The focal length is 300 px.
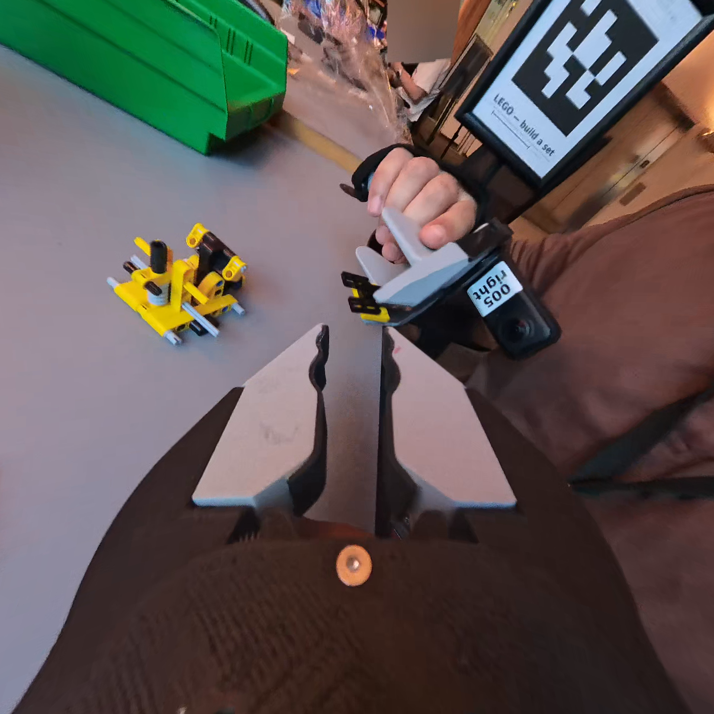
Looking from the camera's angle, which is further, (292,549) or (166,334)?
(166,334)

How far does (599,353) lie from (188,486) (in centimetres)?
29.7

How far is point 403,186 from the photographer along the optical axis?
0.20m

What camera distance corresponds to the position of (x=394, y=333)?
0.406 ft

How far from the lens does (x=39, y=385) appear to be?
133 millimetres

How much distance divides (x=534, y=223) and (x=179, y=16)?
5.84m

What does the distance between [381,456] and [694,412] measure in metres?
0.21

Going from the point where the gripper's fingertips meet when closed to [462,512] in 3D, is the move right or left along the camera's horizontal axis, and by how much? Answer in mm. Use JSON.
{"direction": "right", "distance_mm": 22}

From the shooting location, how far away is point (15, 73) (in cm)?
25.3

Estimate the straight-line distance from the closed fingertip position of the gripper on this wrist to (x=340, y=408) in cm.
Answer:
7.2

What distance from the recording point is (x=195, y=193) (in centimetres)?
26.9

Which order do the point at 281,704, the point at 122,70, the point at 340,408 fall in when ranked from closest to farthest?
the point at 281,704, the point at 340,408, the point at 122,70

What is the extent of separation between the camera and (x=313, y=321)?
24.1 centimetres

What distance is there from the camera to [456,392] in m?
0.09

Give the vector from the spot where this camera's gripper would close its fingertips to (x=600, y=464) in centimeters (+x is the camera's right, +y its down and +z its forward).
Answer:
(17.6, 9.3, 6.4)

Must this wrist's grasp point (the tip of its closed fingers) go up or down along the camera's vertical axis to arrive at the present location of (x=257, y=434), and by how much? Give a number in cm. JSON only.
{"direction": "down", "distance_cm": 3.5}

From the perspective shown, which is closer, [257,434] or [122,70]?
[257,434]

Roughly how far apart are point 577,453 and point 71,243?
1.237ft

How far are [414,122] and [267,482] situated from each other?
316.8 centimetres

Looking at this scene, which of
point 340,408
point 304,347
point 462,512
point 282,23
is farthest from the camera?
point 282,23

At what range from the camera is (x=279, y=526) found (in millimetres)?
58

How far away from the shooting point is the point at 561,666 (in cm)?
4.0

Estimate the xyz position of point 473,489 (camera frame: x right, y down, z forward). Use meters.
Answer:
(0.026, 0.029, 0.066)

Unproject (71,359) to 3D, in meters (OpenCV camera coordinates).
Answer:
(-0.138, 0.001, 0.145)

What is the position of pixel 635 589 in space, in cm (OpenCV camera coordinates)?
(15.8, 13.2, 17.0)

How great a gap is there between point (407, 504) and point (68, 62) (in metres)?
0.45
